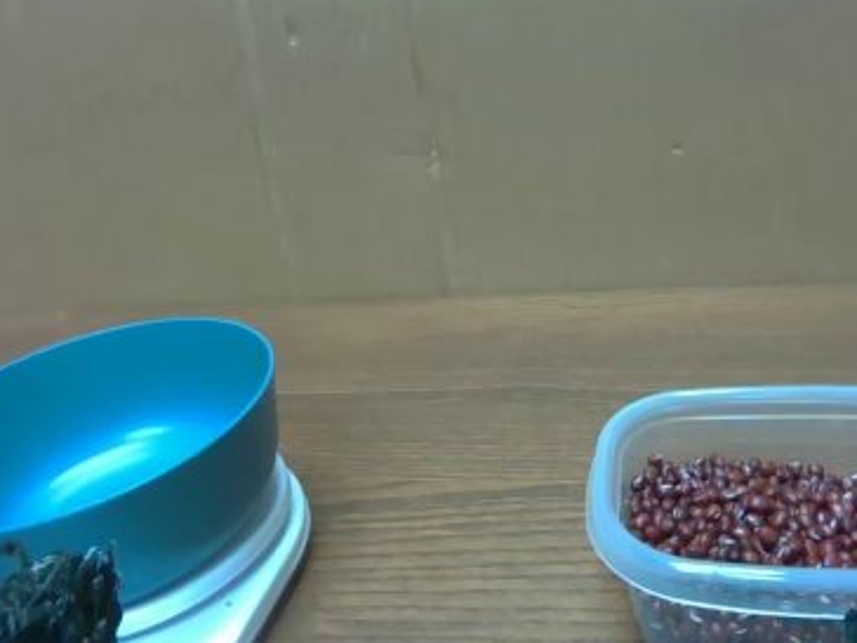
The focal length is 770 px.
The remaining forward travel before the fingers are even with the scale near <189, 632> is 0.158m.
Moving straight along its axis, the tool tip reaches the level of the blue bowl near <102, 446> after 0.263m.
The side of the gripper that the blue bowl near <102, 446> is on is the left.
To grasp the scale near <189, 632>, the jaws have to slide left.
To be aimed dead at the scale near <189, 632>, I should move in my camera view down.
